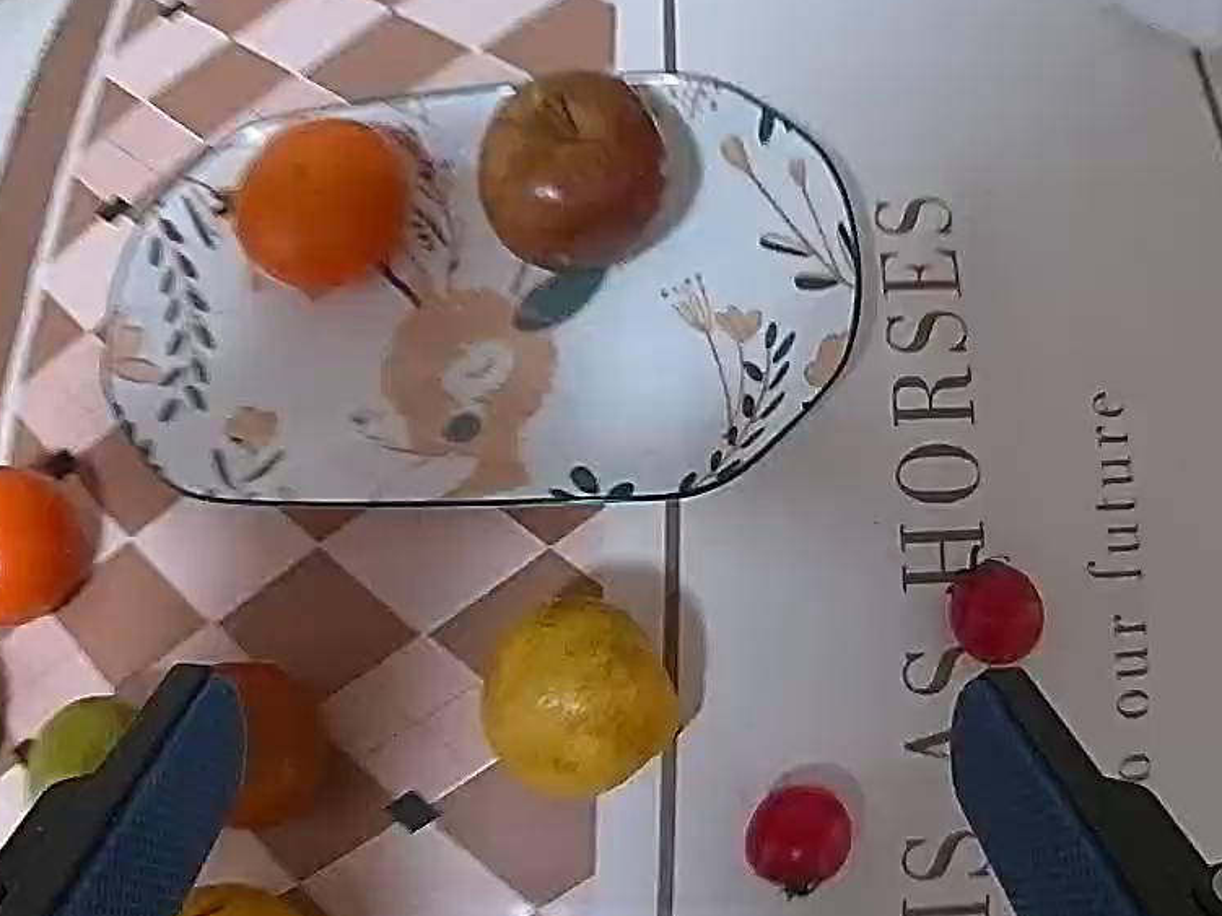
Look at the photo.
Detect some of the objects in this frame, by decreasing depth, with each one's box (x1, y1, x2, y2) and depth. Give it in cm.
1. white oval plate: [104, 73, 861, 506], 35.0 cm
2. orange fruit: [233, 117, 410, 294], 32.9 cm
3. brown red apple: [478, 72, 667, 268], 30.6 cm
4. green fruit: [21, 696, 135, 797], 29.1 cm
5. orange fruit: [216, 662, 332, 828], 28.3 cm
6. small red fruit: [947, 560, 1045, 665], 27.9 cm
7. small red fruit: [745, 784, 854, 898], 26.7 cm
8. yellow round fruit: [482, 595, 679, 797], 26.2 cm

